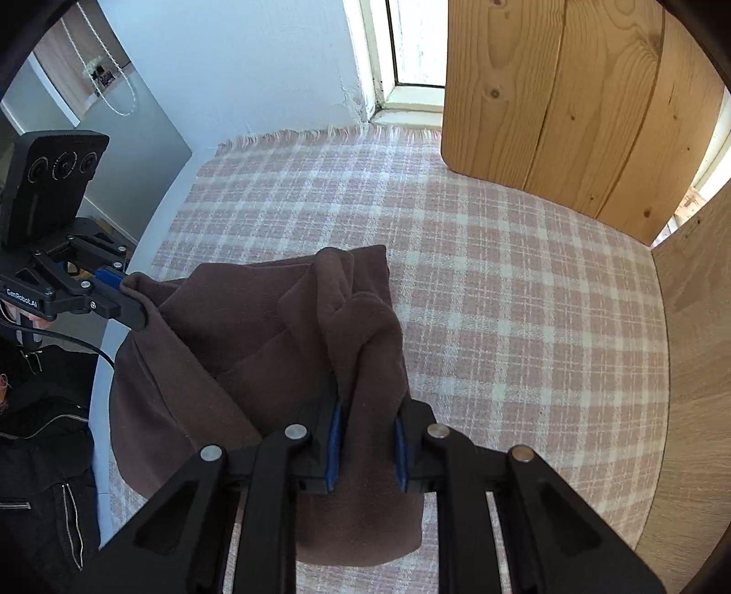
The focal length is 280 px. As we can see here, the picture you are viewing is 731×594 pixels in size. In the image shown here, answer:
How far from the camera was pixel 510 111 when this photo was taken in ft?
0.559

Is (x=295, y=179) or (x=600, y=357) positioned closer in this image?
(x=600, y=357)

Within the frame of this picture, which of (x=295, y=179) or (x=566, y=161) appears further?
(x=295, y=179)

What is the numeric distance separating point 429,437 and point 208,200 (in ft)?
1.040

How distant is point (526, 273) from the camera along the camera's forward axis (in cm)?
19.3

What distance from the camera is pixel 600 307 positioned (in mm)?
175

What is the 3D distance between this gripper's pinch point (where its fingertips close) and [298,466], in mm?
67

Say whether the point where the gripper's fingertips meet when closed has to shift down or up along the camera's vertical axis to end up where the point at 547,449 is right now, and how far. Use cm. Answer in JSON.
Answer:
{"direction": "down", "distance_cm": 6.4}

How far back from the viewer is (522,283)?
0.626ft

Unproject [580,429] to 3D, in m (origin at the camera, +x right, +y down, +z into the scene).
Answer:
(0.155, 0.091, 0.147)

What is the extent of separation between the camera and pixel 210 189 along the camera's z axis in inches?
10.66

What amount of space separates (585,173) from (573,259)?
0.089 m

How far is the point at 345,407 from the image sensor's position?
9.7 cm

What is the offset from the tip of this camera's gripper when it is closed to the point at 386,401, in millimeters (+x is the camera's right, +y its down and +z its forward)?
(5, -4, -36)

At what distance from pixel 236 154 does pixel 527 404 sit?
39.5 centimetres

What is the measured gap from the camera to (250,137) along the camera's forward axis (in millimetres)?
299

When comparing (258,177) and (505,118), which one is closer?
(505,118)

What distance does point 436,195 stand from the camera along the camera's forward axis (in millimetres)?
226

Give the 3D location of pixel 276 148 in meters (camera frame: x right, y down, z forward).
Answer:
(-0.108, -0.184, 0.281)

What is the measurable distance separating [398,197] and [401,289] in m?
0.087

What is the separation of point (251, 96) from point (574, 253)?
15.00 inches

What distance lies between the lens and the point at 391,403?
0.304ft

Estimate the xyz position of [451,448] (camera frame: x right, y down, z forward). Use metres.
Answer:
(0.023, 0.039, 0.067)

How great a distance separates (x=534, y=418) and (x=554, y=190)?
206 mm

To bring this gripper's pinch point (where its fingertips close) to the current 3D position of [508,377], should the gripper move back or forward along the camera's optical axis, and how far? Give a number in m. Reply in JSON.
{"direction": "forward", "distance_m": 0.041}
